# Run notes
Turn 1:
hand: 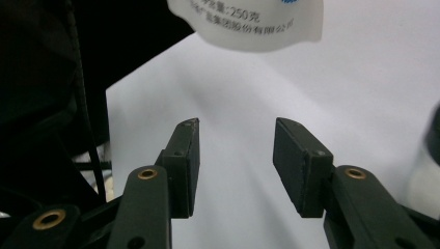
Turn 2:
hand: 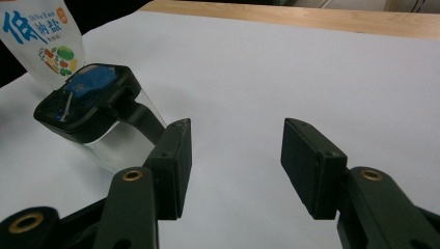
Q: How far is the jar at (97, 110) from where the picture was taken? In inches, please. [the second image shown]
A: approximately 6.5 inches
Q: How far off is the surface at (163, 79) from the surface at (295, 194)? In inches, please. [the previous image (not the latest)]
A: approximately 11.8 inches
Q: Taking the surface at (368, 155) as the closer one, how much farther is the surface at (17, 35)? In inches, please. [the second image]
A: approximately 3.8 inches
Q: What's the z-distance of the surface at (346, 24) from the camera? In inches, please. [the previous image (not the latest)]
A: approximately 10.1 inches
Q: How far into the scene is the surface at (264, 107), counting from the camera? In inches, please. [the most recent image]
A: approximately 9.6 inches
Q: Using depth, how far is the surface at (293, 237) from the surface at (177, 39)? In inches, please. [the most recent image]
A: approximately 13.9 inches
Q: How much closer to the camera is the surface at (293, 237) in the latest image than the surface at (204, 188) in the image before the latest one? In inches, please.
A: 1.4 inches
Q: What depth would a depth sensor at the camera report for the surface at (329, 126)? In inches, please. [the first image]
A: approximately 7.3 inches
